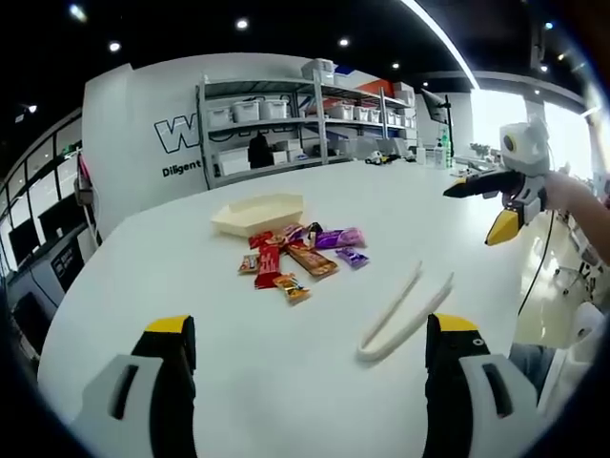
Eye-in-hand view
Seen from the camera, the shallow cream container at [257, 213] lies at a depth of 46.3 cm.
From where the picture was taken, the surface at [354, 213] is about 41.8 cm away.
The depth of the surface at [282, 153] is 247.8 cm.
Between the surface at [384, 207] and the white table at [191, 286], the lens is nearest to the white table at [191, 286].
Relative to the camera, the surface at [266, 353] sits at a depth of 14.3 cm.
